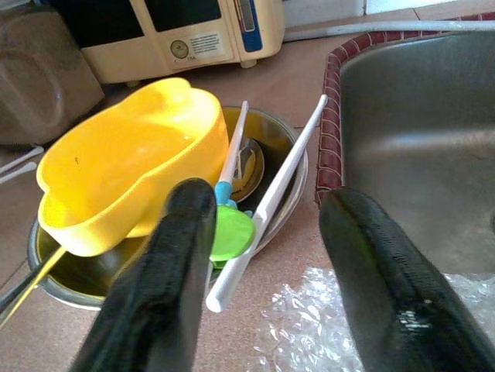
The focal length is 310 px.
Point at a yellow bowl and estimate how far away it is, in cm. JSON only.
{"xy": [107, 176], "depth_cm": 21.9}
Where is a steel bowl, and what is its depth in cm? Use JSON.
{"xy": [80, 280], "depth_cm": 15.9}
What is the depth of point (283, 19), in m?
0.37
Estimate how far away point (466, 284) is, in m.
0.10
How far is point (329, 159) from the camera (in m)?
0.23
